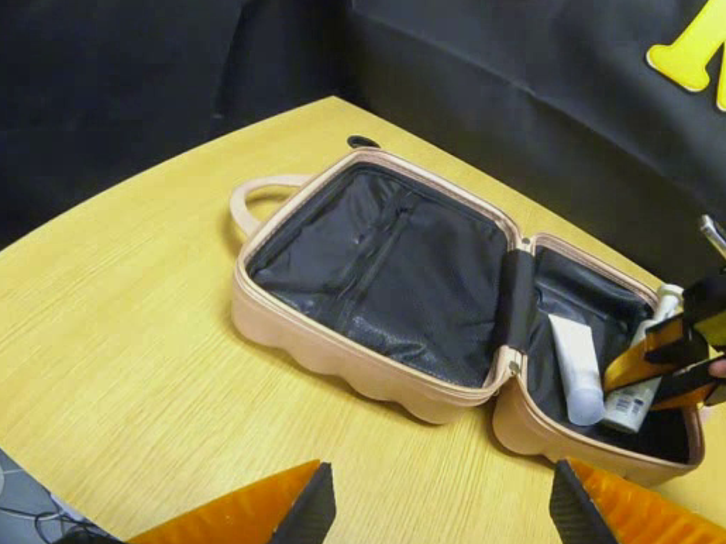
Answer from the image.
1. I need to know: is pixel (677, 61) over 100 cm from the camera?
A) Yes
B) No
B
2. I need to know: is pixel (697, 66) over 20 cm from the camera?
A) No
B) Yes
B
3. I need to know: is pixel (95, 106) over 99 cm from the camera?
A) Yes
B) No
B
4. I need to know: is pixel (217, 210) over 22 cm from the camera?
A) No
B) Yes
B
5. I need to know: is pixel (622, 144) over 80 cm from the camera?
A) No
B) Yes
A
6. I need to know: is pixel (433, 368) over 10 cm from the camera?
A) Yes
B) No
A
